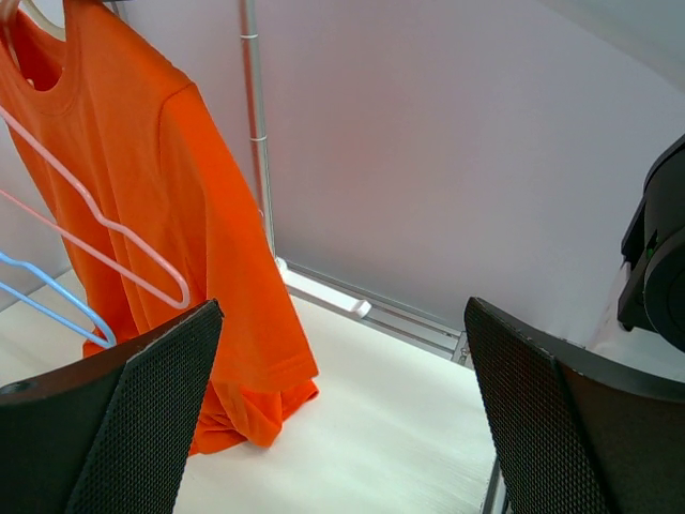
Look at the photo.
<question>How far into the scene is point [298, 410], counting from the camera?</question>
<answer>Somewhere near 0.512 m.</answer>
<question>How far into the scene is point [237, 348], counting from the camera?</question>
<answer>Somewhere near 0.295 m.</answer>
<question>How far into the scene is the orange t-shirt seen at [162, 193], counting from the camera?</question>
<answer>Somewhere near 0.276 m.</answer>
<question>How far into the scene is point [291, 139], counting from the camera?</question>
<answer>Somewhere near 0.646 m.</answer>
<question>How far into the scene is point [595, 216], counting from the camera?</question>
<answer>Somewhere near 0.490 m.</answer>
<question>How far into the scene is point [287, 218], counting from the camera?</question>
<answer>Somewhere near 0.746 m.</answer>
